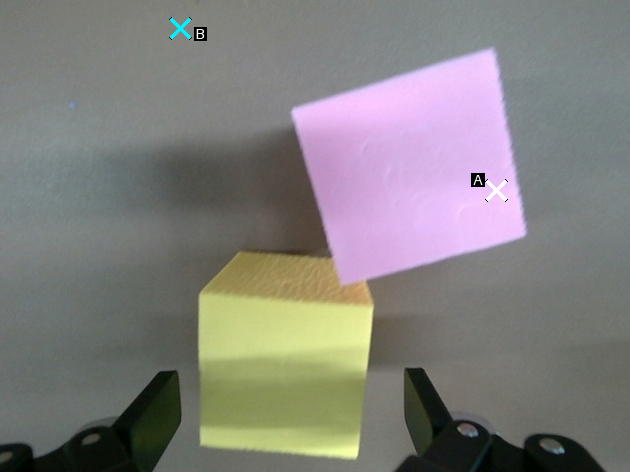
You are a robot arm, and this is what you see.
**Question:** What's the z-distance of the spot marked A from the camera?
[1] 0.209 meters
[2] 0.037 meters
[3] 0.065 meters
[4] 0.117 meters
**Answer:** [4] 0.117 meters

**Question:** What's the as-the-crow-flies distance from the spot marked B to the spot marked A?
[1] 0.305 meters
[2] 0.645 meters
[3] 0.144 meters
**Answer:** [3] 0.144 meters

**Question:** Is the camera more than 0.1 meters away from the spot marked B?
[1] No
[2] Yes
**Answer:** [2] Yes

